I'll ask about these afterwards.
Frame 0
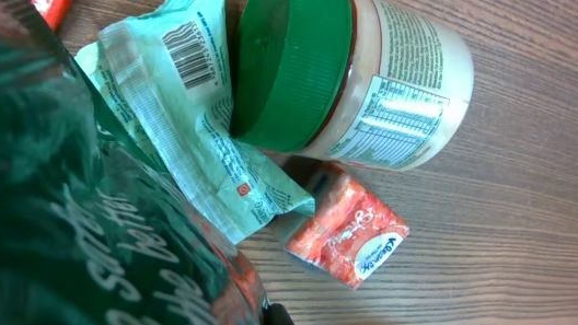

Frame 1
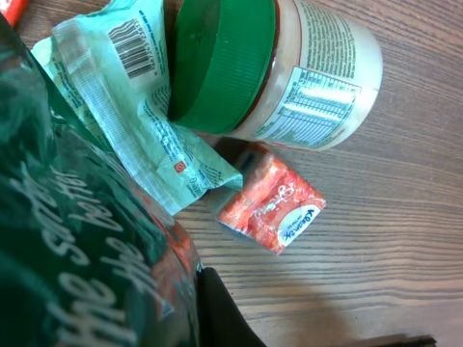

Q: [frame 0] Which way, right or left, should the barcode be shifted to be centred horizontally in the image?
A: right
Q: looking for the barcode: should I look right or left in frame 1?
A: left
